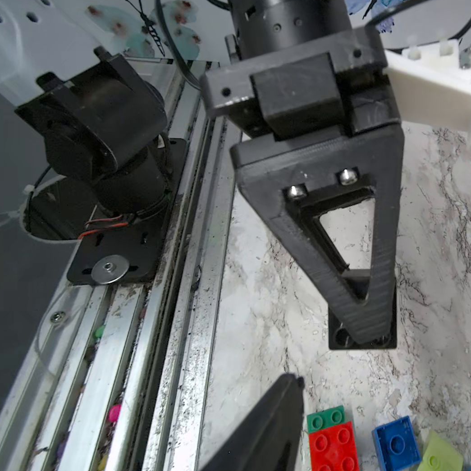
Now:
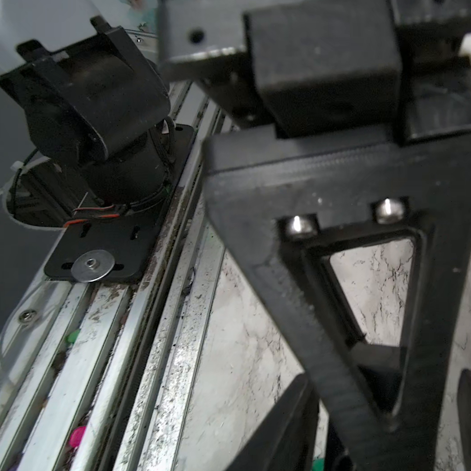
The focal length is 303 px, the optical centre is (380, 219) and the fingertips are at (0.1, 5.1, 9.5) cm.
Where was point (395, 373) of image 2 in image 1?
[366, 278]
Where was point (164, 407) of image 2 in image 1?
[186, 385]
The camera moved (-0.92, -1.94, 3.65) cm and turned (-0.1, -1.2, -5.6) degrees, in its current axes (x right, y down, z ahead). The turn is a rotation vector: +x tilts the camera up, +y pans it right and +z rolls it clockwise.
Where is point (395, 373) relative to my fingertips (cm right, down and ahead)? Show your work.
In image 1: (366, 278)
Lens distortion: small
With the camera's turn undone = (366, 278) rotated by (0.1, 1.2, 5.6) degrees = (367, 276)
Shift in y = 276 − 373 = -97 px
Pixels from centre = 276 − 219 = 57 px
Depth = (focal length × move down − pixels from centre × move ahead) ÷ shift = (303 × (-1.94) − 57 × 3.65) ÷ (-97) = (-587.82 − 208.05) ÷ (-97) = -795.87 ÷ (-97) = 8.2 cm
Right of the camera ≈ 0.4 cm
Down from the camera ≈ 3.9 cm
Offset = (right, down, depth) − fingertips = (0.4, 3.9, 8.2) − (0.1, 5.1, 9.5) = (0.3, -1.2, -1.3) cm
Would the fingertips close on that exact spot? maybe
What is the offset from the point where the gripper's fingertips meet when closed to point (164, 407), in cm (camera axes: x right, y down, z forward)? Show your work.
In image 1: (186, 385)
Lens distortion: small
With the camera's turn undone = (186, 385) rotated by (0.1, 1.2, 5.6) degrees = (180, 363)
Shift in y = 363 − 407 = -44 px
Pixels from centre = 363 − 219 = 144 px
Depth = (focal length × move down − pixels from centre × move ahead) ÷ shift = (303 × (-1.94) − 144 × 3.65) ÷ (-44) = (-587.82 − 525.6) ÷ (-44) = -1113.42 ÷ (-44) = 25.3 cm
Right of the camera ≈ -18.2 cm
Down from the camera ≈ 14.8 cm
Offset = (right, down, depth) − fingertips = (-18.2, 14.8, 25.3) − (0.1, 5.1, 9.5) = (-18.3, 9.7, 15.8) cm
Would the fingertips close on that exact spot? no
